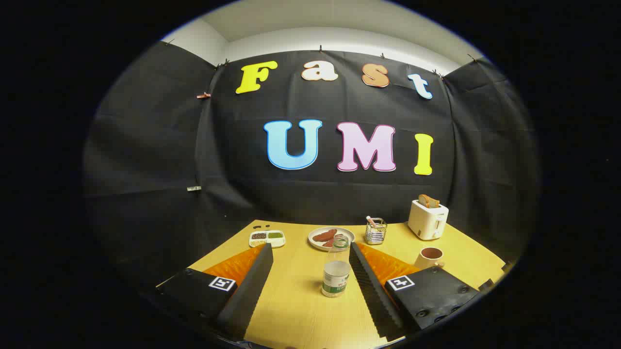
What distance is the toaster at (x=427, y=220) from the camera at in m? Just the number. 0.556
In this image, which is closer: the point at (x=303, y=222) or the point at (x=419, y=249)? point at (x=419, y=249)
Of the two, the bottle at (x=336, y=271) and the plate at (x=314, y=243), which one is farther back? plate
Camera-wise, the point at (x=433, y=199) or the point at (x=258, y=151), which is closer? point at (x=433, y=199)
How far into the scene is the point at (x=283, y=162), counting from the camera in m? Just the number. 0.854
What distance separates the point at (x=290, y=152) from the camera in m? Just the number. 0.849
